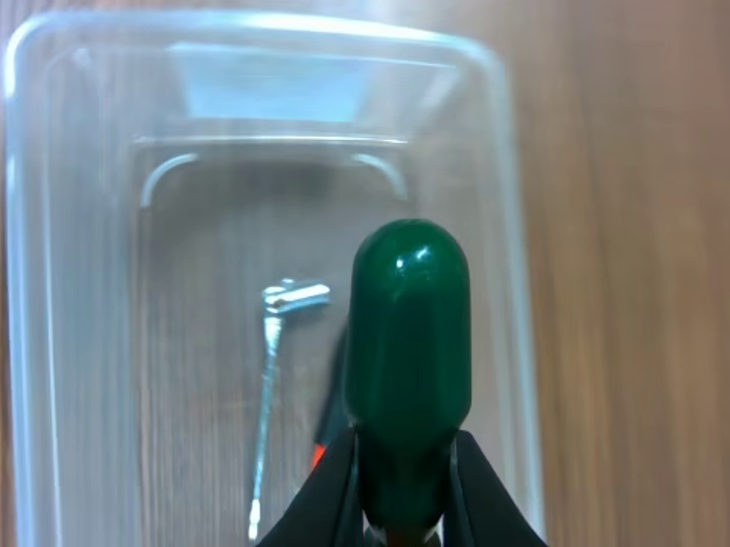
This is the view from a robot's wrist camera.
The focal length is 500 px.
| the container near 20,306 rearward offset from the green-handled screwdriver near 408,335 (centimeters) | 18.7 |
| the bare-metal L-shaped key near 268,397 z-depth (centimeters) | 27.7 |
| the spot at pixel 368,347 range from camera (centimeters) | 7.3 |
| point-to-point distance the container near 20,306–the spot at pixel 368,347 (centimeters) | 25.1 |
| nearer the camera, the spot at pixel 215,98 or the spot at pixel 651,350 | spot at pixel 215,98 |
